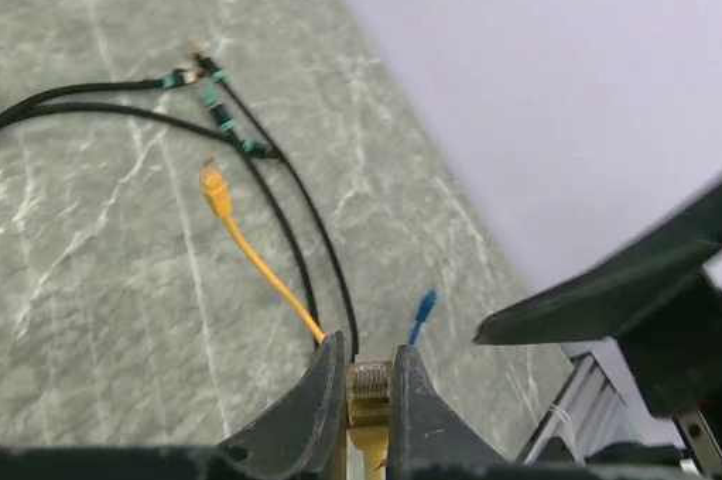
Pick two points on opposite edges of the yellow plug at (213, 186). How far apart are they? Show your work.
Real size ≈ 4.5 cm
Opposite edges: (204, 168), (228, 216)
Apparent size = √((228 − 204)² + (216 − 168)²) = 54 px
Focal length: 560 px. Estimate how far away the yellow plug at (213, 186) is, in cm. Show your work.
Distance = focal length × real size / apparent size = 560 × 4.5 / 54 = 46.7 cm
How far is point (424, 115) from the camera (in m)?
0.752
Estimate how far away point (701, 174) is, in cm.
62.4
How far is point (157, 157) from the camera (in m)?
0.423
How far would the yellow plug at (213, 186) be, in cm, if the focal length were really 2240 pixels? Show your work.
Distance = focal length × real size / apparent size = 2240 × 4.5 / 54 = 186.7 cm
